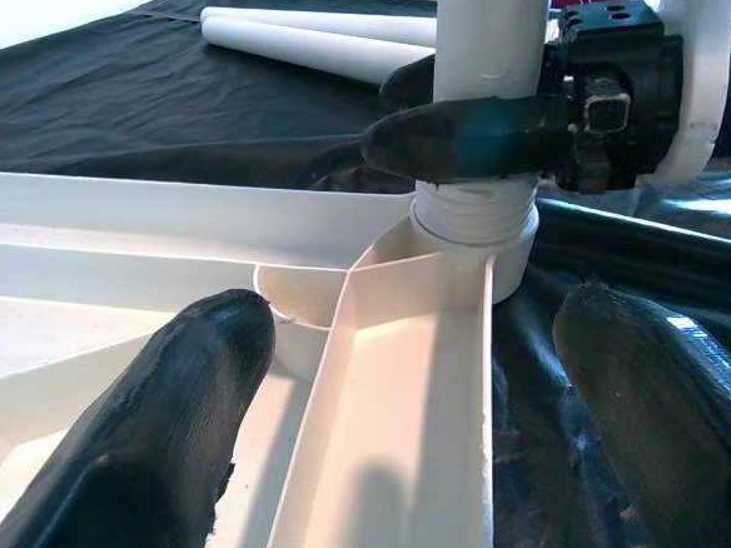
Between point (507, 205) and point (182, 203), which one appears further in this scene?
point (182, 203)

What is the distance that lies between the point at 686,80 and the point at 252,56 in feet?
1.465

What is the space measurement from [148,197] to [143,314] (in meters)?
0.068

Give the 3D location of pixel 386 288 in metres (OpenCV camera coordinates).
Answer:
(0.009, 0.006, 0.217)

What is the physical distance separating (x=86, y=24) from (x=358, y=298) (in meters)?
0.696

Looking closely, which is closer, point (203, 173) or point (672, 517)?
point (672, 517)

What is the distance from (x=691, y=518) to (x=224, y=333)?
2.76 inches

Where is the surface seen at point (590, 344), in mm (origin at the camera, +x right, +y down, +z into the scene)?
(40, 12, 90)

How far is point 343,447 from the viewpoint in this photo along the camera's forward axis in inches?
7.30

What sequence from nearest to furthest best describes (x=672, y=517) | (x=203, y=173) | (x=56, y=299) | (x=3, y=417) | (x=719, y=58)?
(x=672, y=517) < (x=719, y=58) < (x=3, y=417) < (x=56, y=299) < (x=203, y=173)

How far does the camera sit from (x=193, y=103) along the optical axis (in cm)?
44.4

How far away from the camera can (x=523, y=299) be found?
247 millimetres

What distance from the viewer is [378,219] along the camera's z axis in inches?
9.98

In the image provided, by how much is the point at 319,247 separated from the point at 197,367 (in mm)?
195

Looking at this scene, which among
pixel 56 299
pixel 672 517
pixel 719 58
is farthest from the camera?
pixel 56 299

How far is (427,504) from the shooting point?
0.546 feet

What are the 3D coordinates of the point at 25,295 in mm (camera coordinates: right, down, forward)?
(-165, 11, 250)

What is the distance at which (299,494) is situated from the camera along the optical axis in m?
0.162

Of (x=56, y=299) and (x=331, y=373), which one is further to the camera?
(x=56, y=299)

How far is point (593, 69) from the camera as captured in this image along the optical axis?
0.164m

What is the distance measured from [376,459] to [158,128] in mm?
343

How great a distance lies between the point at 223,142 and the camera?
385 millimetres

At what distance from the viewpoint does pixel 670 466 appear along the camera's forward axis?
0.070m
